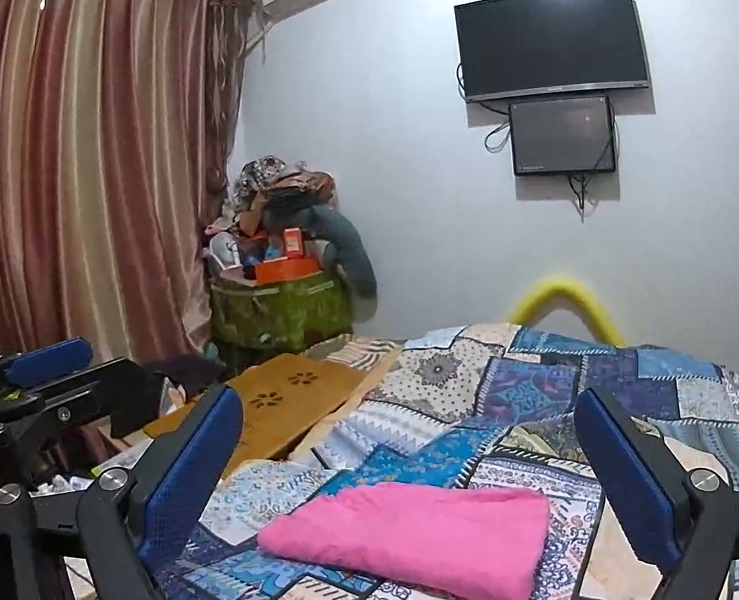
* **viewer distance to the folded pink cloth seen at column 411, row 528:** 0.4 m
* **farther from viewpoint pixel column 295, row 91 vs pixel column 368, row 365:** Pixel column 295, row 91
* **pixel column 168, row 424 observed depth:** 0.9 m
